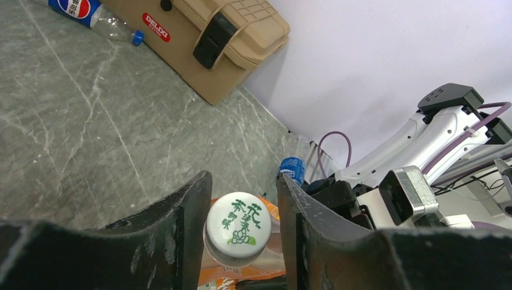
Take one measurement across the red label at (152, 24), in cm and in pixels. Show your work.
Real span ≈ 7.8 cm
Endpoints: (143, 15), (170, 40)
Span in the image = √((170 − 143)² + (40 − 15)²) = 37 px
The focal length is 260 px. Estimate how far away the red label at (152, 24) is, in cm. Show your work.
Distance from the camera = focal length × real span ÷ span in the image = 260 × 7.8 ÷ 37 = 54.8 cm
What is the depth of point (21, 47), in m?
0.439
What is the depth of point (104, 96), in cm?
48.5
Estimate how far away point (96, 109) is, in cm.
46.0
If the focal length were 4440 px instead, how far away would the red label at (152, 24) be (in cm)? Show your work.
Distance from the camera = focal length × real span ÷ span in the image = 4440 × 7.8 ÷ 37 = 936.0 cm
